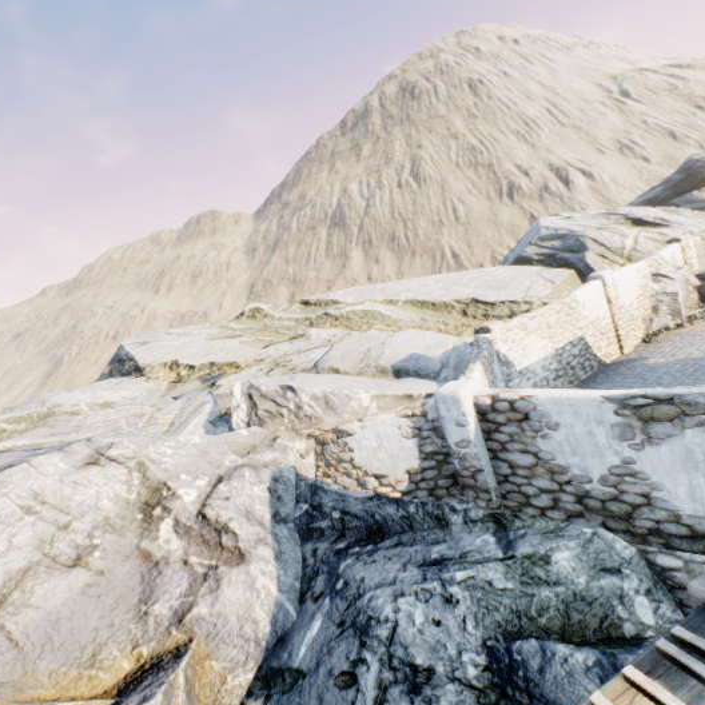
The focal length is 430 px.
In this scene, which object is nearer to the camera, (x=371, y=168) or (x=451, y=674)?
(x=451, y=674)

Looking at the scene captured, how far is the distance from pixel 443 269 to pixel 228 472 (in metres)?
45.1

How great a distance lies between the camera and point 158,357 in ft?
54.6

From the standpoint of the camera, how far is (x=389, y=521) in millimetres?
6857

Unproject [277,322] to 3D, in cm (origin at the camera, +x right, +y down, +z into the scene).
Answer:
(-342, -140, 1916)

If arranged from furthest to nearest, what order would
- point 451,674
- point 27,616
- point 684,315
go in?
point 684,315, point 27,616, point 451,674

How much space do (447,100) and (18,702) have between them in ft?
270

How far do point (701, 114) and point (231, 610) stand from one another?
70.6 metres

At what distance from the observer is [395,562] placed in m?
6.06

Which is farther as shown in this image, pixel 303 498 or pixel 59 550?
pixel 303 498

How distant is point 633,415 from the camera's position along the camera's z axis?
6.21 m

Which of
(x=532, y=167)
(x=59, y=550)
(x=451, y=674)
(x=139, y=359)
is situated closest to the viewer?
(x=451, y=674)

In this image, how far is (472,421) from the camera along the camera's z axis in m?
7.91

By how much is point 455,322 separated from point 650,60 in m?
84.6

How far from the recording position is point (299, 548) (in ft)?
22.5

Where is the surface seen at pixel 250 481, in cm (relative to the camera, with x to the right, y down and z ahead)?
(-181, 225, 765)

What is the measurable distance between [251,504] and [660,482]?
6.17m

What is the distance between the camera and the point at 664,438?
6.05m

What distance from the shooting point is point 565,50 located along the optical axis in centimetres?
7342

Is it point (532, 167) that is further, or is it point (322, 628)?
point (532, 167)

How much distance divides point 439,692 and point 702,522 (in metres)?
4.28

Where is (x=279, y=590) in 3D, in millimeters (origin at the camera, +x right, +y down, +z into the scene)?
(-1014, 3277, 6075)

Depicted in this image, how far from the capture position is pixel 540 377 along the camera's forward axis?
46.8 feet
